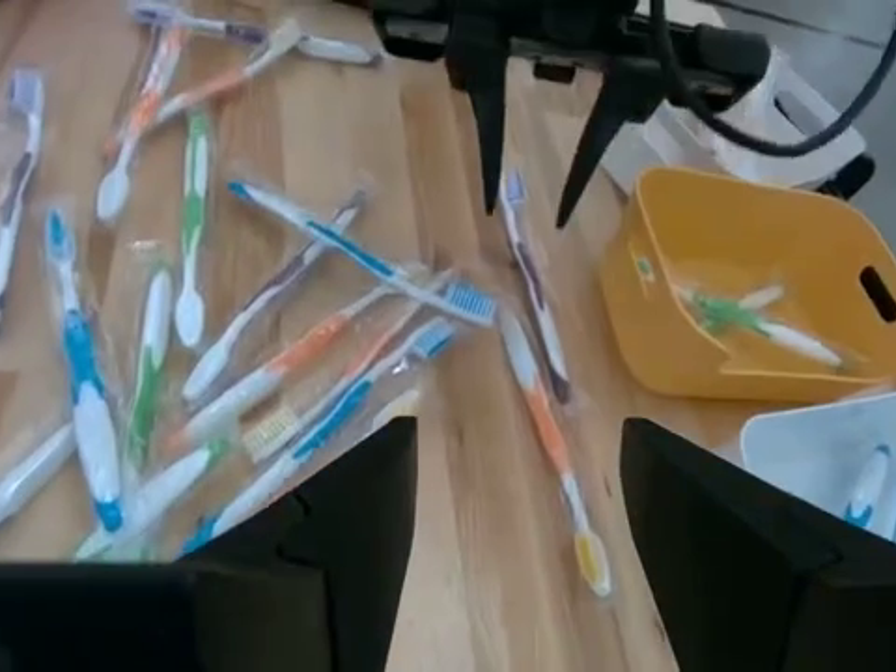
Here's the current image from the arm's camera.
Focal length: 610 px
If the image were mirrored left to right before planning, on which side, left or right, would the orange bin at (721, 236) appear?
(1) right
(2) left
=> 2
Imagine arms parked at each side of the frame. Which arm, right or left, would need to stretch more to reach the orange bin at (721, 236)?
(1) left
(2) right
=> 1
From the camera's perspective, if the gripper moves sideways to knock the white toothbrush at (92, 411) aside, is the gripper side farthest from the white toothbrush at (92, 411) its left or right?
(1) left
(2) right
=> 2
